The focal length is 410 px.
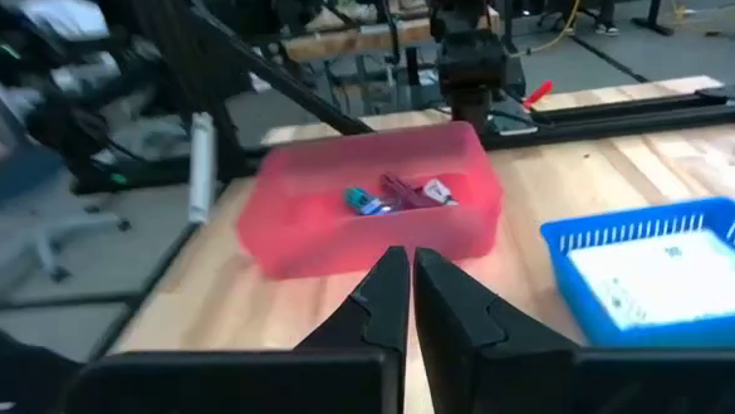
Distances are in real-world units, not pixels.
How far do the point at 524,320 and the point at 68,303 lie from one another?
2186mm

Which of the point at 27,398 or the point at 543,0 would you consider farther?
the point at 543,0

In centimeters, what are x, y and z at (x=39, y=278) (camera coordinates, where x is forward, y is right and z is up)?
(196.9, -155.2, -33.9)

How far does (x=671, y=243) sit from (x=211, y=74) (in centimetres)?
54.2

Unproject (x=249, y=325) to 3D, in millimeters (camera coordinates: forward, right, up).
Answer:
(370, -105, -105)

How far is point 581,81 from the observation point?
2.748m

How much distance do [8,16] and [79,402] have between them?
0.732 metres

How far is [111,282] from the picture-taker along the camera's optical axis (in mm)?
1849

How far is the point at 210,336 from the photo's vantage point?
36.6cm

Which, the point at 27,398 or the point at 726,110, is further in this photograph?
the point at 726,110

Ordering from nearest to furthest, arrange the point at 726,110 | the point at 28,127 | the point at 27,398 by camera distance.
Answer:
the point at 27,398, the point at 726,110, the point at 28,127

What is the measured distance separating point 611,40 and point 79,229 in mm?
4102

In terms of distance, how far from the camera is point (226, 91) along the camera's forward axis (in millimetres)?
567

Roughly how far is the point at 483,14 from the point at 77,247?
238.1 cm

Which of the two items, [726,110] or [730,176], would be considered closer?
[730,176]

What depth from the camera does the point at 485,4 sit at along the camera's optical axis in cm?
48.0

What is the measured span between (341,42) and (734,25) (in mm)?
3435

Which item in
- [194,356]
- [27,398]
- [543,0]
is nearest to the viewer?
[194,356]

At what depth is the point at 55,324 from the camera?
1681mm

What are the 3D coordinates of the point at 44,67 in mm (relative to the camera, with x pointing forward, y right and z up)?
(573, -450, 195)

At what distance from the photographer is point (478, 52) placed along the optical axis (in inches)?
19.61

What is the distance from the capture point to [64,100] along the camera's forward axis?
0.590 meters

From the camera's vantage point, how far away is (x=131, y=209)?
2.423m
